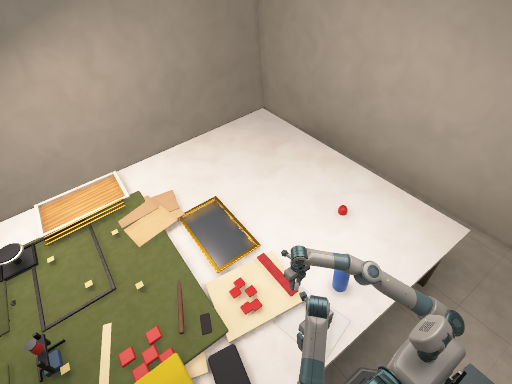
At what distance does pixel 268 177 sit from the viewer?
2924 mm

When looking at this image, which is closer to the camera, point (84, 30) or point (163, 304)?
point (163, 304)

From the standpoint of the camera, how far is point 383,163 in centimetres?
379.0

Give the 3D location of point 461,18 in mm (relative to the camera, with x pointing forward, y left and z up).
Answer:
(2411, -1684, 1421)

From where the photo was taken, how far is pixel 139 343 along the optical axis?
1846 millimetres

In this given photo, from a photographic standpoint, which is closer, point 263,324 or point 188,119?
point 263,324

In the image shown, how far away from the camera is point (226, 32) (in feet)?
14.154

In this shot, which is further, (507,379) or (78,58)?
(78,58)

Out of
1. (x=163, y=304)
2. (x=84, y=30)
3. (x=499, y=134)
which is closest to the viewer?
(x=163, y=304)

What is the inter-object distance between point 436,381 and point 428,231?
1.413 meters

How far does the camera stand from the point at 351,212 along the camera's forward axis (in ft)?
8.227

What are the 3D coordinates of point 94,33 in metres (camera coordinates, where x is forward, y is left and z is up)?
(3.400, 1.866, 1.831)

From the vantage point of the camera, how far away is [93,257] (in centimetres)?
235.9

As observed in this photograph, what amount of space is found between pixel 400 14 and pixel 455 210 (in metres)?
2.117

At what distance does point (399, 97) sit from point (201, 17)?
278.2cm

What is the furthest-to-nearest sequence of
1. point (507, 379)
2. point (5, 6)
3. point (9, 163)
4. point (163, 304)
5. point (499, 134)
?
point (9, 163), point (5, 6), point (499, 134), point (507, 379), point (163, 304)

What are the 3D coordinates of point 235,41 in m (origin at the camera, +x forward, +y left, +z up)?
(4.472, 0.312, 2.287)

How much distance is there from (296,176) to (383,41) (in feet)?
5.522

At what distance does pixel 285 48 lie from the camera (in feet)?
14.120

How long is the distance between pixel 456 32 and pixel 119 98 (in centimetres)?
380.5

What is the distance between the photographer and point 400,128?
3.349 m

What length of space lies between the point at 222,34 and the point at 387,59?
7.876ft

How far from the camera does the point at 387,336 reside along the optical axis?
2.466m
